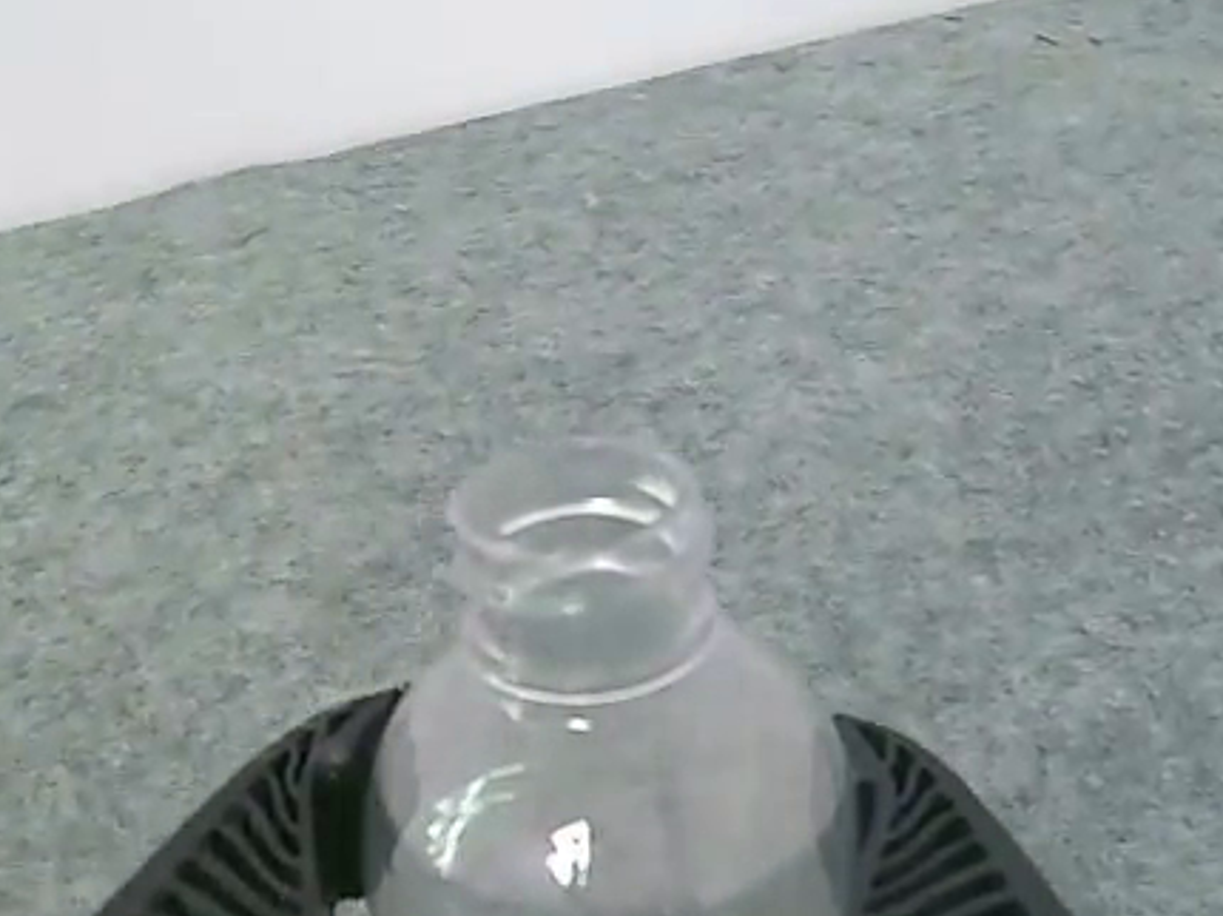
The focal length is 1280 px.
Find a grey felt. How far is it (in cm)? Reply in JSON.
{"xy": [1099, 473], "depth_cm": 30.8}
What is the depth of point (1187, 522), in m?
0.30
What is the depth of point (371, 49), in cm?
40.8
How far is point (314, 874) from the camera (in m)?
0.10
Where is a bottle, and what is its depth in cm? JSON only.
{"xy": [607, 846], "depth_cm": 10.7}
